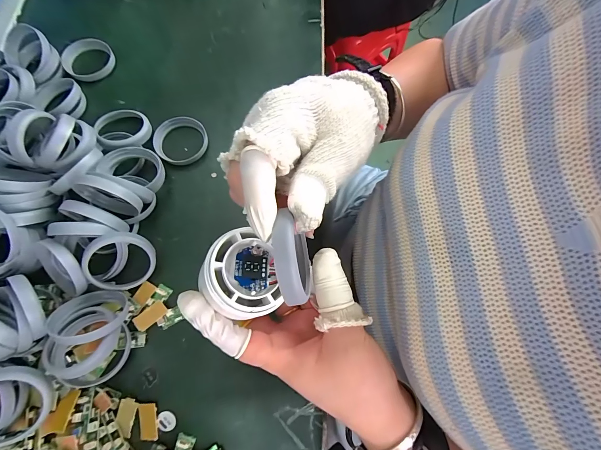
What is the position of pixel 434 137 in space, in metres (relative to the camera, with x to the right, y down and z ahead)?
(0.094, -0.062, 0.207)

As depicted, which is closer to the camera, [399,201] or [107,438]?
[399,201]

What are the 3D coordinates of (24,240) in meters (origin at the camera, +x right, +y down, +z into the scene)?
(-0.256, 0.014, 0.272)

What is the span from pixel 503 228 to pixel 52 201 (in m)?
0.390

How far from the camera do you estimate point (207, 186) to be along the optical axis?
332 millimetres

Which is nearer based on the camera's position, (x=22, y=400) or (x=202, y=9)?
(x=22, y=400)

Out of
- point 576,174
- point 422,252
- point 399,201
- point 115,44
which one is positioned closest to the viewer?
point 576,174

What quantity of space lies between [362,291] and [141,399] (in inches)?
8.94

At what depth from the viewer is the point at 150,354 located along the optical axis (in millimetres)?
274

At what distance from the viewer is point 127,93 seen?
37.2cm

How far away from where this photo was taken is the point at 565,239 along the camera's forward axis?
0.489 ft

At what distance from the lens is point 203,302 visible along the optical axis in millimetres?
193

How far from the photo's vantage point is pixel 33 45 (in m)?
0.363

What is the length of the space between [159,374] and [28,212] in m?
0.195

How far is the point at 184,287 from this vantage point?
29.9 cm

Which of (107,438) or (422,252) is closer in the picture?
(422,252)

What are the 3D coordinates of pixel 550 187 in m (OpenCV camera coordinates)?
(0.135, -0.020, 0.158)

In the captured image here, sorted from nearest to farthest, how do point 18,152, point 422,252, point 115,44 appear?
point 422,252 → point 18,152 → point 115,44

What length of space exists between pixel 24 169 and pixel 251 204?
31.5 centimetres

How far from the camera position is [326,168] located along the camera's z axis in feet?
0.562

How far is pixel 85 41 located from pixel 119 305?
0.342 metres

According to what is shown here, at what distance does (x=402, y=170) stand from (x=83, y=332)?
1.044 ft

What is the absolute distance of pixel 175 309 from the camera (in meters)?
0.289
